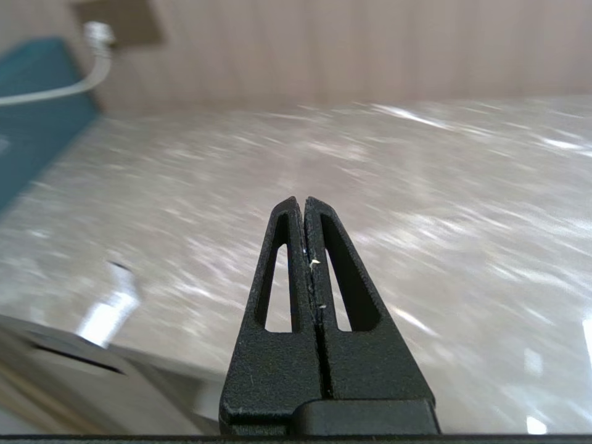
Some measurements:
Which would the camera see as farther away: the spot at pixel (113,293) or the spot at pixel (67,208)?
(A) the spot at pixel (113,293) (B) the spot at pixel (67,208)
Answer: (B) the spot at pixel (67,208)
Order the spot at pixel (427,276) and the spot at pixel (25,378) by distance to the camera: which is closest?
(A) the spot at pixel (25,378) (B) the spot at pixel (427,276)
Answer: (B) the spot at pixel (427,276)
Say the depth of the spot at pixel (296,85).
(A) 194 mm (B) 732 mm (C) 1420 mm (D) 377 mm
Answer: (B) 732 mm
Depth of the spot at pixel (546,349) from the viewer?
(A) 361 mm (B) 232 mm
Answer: (A) 361 mm
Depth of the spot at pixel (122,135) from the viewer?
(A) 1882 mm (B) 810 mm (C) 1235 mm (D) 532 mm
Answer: (B) 810 mm
